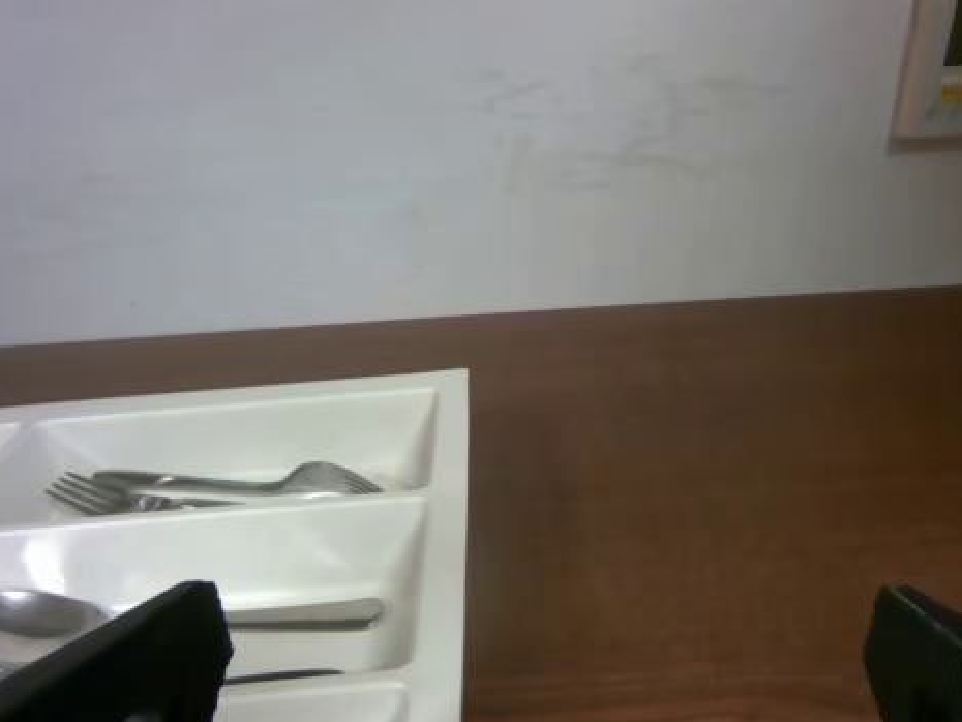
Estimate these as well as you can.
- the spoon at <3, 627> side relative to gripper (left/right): left
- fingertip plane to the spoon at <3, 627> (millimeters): 149
